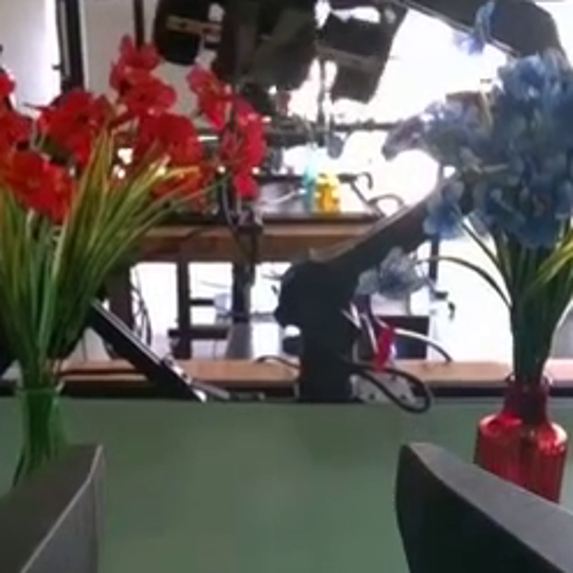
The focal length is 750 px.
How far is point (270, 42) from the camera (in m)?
0.555
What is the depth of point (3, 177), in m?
0.408
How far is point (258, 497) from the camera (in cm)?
61.7
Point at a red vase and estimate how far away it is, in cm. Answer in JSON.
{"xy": [518, 441], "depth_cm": 50.4}
